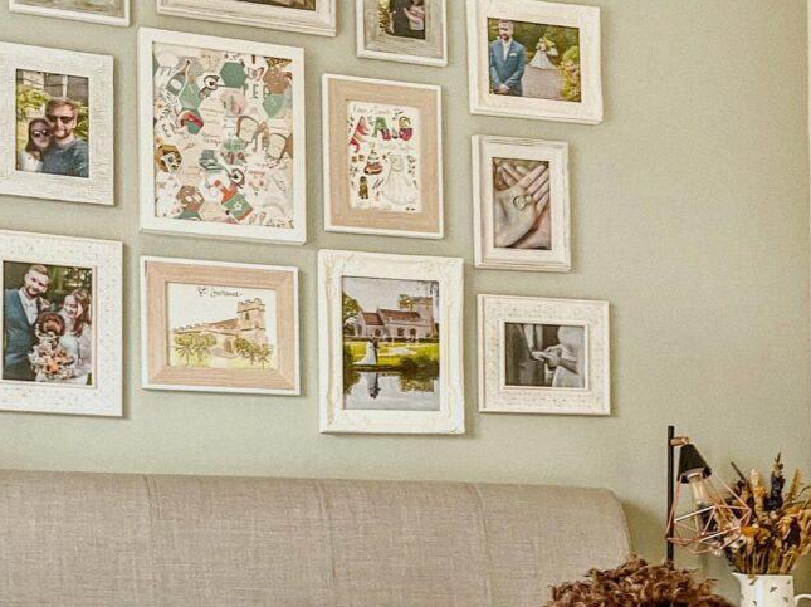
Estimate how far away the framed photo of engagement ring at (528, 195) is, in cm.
341.4
